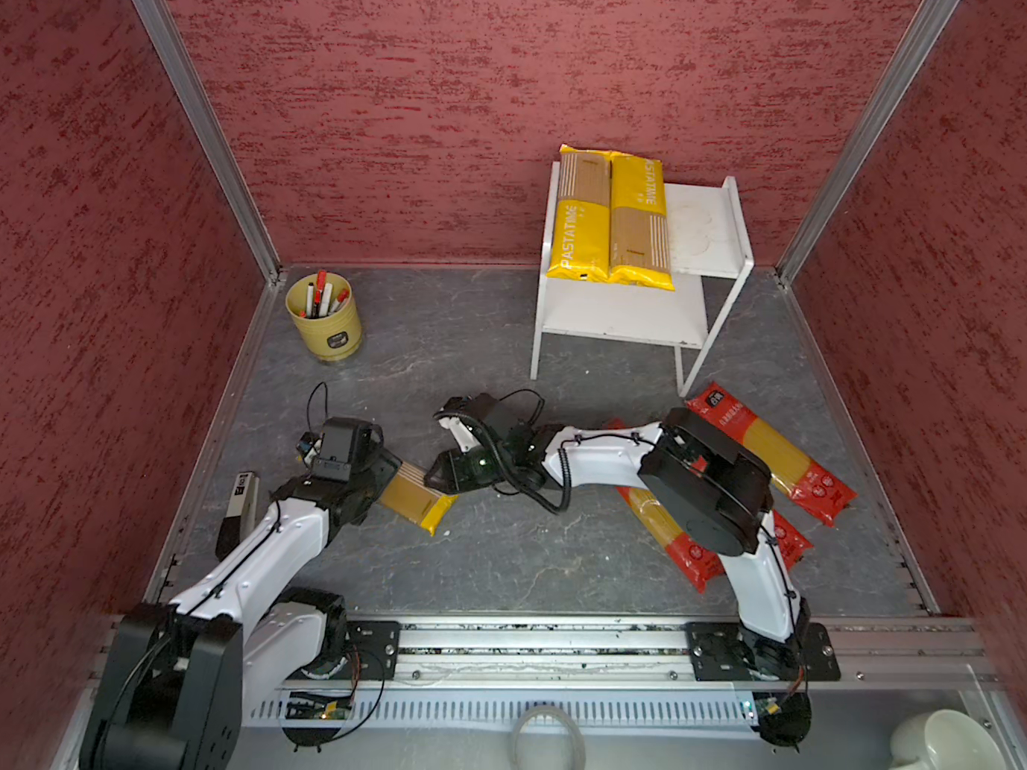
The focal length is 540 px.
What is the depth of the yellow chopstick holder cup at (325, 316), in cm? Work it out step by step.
Opposite edges: (311, 272), (339, 359)
Real span ≈ 17.1 cm
Span in pixels = √((339 − 311)² + (359 − 272)²) = 91 px
Distance = focal length × real span ÷ span in pixels = 540 × 17.1 ÷ 91 = 101.5 cm
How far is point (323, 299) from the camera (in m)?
1.02
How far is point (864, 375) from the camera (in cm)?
101.5
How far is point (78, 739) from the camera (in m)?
0.70
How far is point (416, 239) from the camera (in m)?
1.21
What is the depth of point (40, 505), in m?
0.65
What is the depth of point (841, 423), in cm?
103.4
